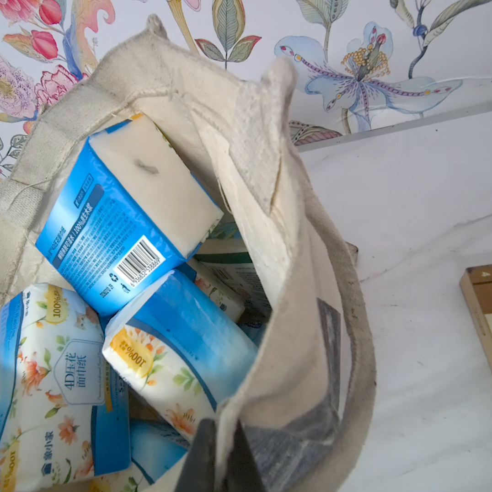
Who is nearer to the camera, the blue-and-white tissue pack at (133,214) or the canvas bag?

the canvas bag

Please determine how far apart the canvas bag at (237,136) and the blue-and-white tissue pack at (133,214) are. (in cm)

7.9 centimetres

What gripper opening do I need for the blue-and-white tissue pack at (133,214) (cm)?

8.5 centimetres

